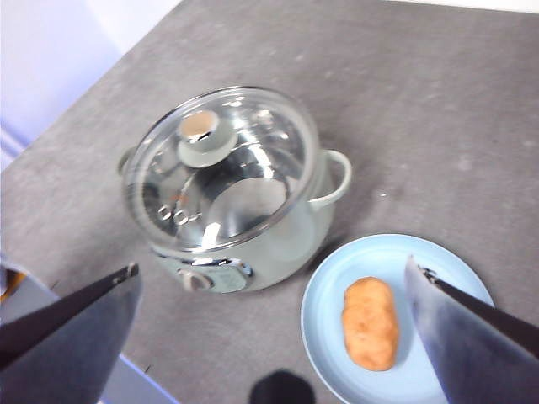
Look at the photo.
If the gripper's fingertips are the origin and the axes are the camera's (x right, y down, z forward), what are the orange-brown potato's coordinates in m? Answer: (0.094, 0.092, 0.250)
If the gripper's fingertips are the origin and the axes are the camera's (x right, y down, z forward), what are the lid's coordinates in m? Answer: (-0.056, -0.044, 0.427)
